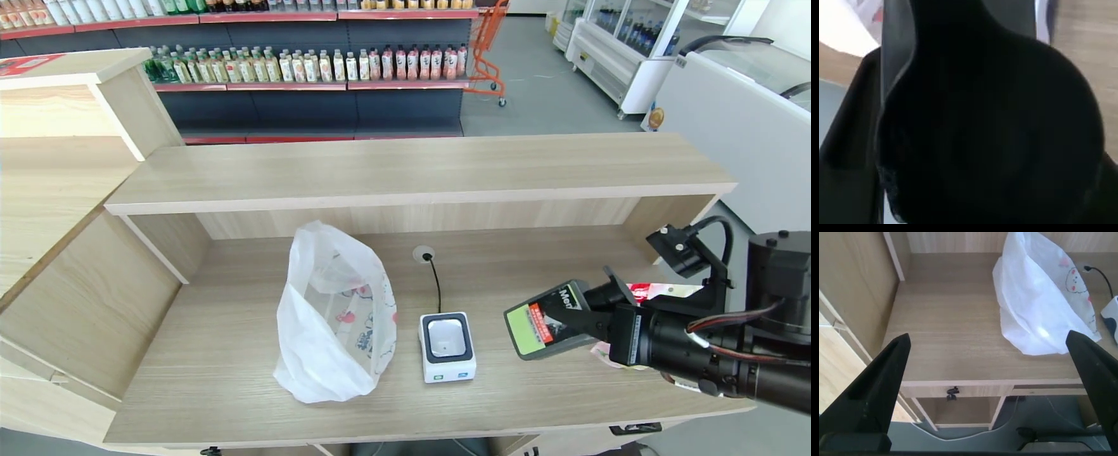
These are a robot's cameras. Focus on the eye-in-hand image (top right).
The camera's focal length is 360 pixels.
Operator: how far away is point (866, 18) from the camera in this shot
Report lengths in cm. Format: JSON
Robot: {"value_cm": 49.1}
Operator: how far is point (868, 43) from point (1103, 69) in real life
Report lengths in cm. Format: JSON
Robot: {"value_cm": 26.6}
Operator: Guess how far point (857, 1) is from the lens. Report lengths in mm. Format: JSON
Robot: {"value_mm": 506}
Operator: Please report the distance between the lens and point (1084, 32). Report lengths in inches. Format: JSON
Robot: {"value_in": 14.0}
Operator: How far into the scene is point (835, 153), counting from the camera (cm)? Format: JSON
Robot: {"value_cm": 8.3}
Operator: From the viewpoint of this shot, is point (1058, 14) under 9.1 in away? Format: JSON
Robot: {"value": false}
